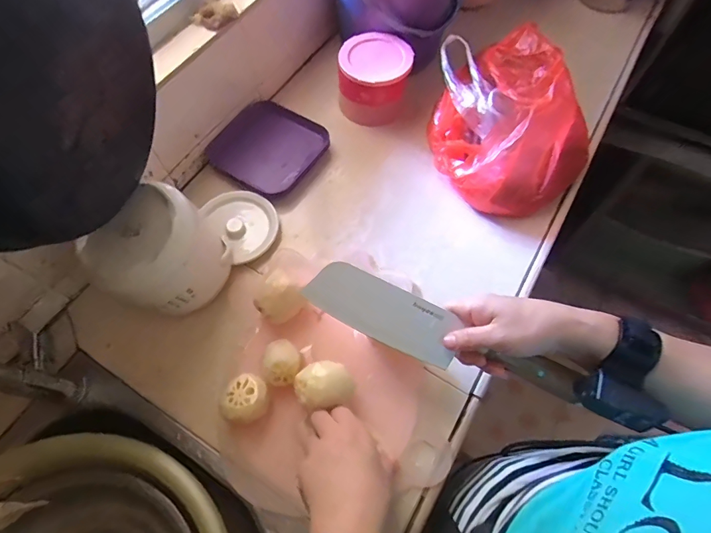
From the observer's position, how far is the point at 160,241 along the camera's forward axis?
1.350 feet

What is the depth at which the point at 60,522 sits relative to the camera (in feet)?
1.61

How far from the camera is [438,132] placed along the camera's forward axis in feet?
1.90

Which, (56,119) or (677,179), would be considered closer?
(56,119)

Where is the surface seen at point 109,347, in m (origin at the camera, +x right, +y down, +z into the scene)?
(-0.299, 0.098, 0.500)

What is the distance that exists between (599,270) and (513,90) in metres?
1.09

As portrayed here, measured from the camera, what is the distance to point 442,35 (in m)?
0.66

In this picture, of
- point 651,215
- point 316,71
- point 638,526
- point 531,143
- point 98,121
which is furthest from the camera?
point 651,215

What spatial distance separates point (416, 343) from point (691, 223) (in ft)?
3.82

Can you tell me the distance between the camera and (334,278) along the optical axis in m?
0.40

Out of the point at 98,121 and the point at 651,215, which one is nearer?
the point at 98,121

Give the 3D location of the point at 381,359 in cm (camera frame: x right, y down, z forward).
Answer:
(3.1, 10.9, 48.2)

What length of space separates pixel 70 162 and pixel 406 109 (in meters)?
0.50

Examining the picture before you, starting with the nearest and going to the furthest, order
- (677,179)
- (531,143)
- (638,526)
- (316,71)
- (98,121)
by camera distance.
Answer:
(638,526) < (98,121) < (531,143) < (316,71) < (677,179)

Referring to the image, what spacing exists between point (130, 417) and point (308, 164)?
39.5cm

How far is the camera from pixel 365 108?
0.64m

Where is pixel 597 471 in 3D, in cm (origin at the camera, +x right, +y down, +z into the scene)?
(17.9, 15.2, 30.6)

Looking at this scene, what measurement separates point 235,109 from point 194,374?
1.314 ft

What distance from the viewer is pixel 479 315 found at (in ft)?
1.25

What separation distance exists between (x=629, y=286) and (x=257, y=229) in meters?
1.38

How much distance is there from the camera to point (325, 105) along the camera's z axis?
68.5cm

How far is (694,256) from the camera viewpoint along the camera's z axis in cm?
125.3

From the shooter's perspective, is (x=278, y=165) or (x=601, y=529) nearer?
(x=601, y=529)
